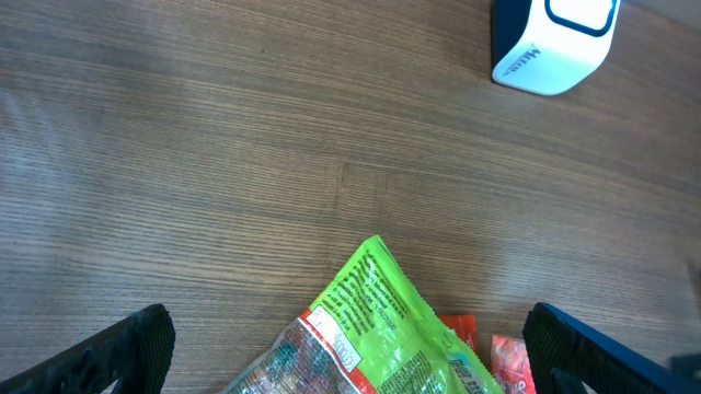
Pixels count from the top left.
shift to point the fingers at the green packet located at x=368, y=344 = 1.1 cm right, 11.1 cm down
the red packet located at x=461, y=323 L/R of the gripper = right
the red packet located at x=461, y=323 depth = 27.1 cm
the green packet located at x=368, y=344 approach depth from the jaw tips = 9.2 cm
